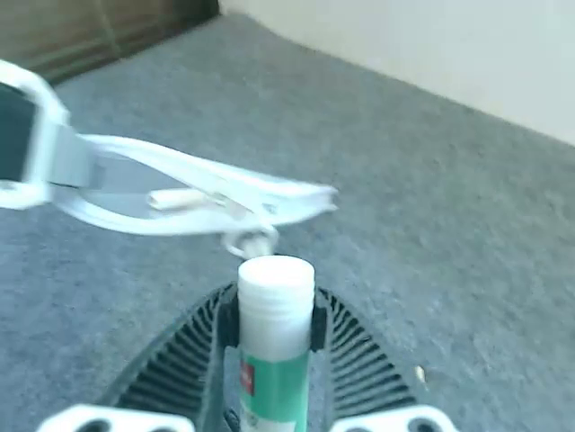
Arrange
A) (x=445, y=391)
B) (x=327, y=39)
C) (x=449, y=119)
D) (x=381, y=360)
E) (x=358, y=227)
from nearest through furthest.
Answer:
1. (x=381, y=360)
2. (x=445, y=391)
3. (x=358, y=227)
4. (x=449, y=119)
5. (x=327, y=39)

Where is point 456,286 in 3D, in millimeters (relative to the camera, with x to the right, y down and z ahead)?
(124, 55, 320)

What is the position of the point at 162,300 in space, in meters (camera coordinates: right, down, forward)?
(-0.110, 0.067, 0.326)

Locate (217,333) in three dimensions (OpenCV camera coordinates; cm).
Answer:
(-2.1, 3.1, 10.6)

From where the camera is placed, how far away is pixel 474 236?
357 millimetres

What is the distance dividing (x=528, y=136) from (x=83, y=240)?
0.48 meters

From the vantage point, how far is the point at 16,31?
547 mm

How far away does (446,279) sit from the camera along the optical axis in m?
0.32

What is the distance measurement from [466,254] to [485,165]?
0.13 meters

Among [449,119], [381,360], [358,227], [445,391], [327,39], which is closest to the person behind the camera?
[381,360]

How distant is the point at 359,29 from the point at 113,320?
0.47 metres

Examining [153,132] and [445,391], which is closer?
[445,391]

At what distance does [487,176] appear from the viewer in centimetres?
41.3

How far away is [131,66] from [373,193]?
0.45 metres

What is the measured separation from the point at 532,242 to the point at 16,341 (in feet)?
1.39

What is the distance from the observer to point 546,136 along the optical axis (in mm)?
458

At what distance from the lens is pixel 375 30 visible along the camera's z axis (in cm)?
54.1

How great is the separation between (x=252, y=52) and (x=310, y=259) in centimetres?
41.6

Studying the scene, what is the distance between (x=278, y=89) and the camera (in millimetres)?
557

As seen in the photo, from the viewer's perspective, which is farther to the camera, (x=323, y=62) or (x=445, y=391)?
(x=323, y=62)

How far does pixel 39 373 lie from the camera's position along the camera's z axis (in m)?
0.29

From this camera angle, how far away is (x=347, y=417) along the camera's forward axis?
0.08 metres

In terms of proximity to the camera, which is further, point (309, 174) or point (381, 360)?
point (309, 174)
